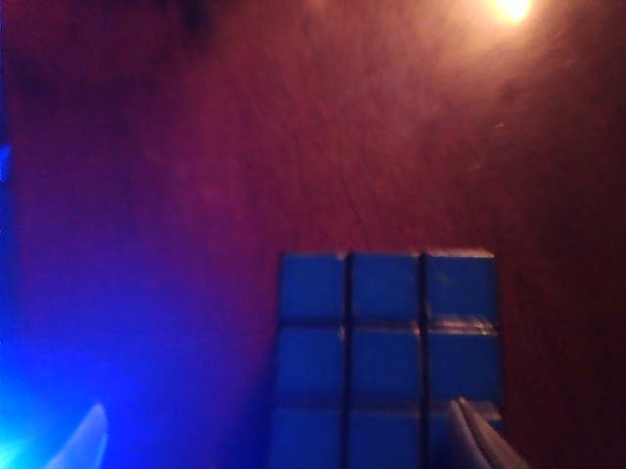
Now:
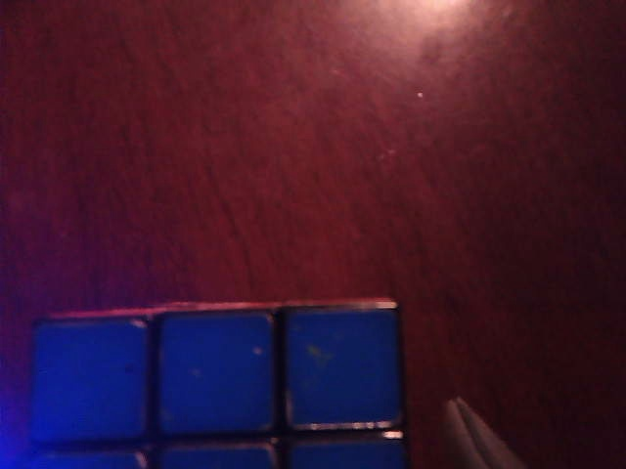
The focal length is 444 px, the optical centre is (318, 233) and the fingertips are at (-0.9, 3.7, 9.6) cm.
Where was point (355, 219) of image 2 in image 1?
[447, 214]
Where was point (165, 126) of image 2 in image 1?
[311, 145]
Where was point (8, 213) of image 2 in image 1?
[203, 199]
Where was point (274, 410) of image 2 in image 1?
[419, 310]
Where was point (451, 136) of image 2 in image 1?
[522, 156]
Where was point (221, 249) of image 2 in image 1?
[349, 232]
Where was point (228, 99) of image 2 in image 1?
[356, 126]
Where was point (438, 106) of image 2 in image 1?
[514, 133]
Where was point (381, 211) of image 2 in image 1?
[467, 209]
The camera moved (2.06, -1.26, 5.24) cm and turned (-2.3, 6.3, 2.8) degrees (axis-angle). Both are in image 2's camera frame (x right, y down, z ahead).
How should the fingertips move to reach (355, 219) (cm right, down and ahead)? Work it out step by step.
Match in image 1: (447, 214)
Lens distortion: small
Corrected for the turn = (447, 214) rotated by (2.3, -6.3, -2.8) degrees = (394, 192)
Parallax in x = 394 - 355 = 39 px
Pixels from centre = 394 - 318 = 76 px
Depth = (focal length * move right - pixels from centre * move ahead) / parallax = (444 * 2.06 - 76 * 5.24) / 39 = (914.64 - 398.24) / 39 = 516.4 / 39 = 13.2 cm
Right of the camera = (x - centre x) * depth / focal length = (355 - 318) * 13.2 / 444 = 1.1 cm
Down from the camera = (y - centre y) * depth / focal length = (219 - 233) * 13.2 / 444 = -0.4 cm
From the fingertips = (right, down, depth) - fingertips = (1.1, -0.4, 13.2) - (-0.9, 3.7, 9.6) = (2.0, -4.1, 3.6) cm
Between the fingers? no
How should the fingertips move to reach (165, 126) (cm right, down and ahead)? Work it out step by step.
Match in image 1: (311, 145)
Lens distortion: small
Corrected for the turn = (311, 145) rotated by (2.3, -6.3, -2.8) degrees = (257, 127)
Parallax in x = 257 - 165 = 92 px
Pixels from centre = 257 - 318 = -61 px
Depth = (focal length * move right - pixels from centre * move ahead) / parallax = (444 * 2.06 - (-61) * 5.24) / 92 = (914.64 - (-319.64)) / 92 = 1234.28 / 92 = 13.4 cm
Right of the camera = (x - centre x) * depth / focal length = (165 - 318) * 13.4 / 444 = -4.6 cm
Down from the camera = (y - centre y) * depth / focal length = (126 - 233) * 13.4 / 444 = -3.2 cm
From the fingertips = (right, down, depth) - fingertips = (-4.6, -3.2, 13.4) - (-0.9, 3.7, 9.6) = (-3.7, -6.9, 3.8) cm
Between the fingers? no
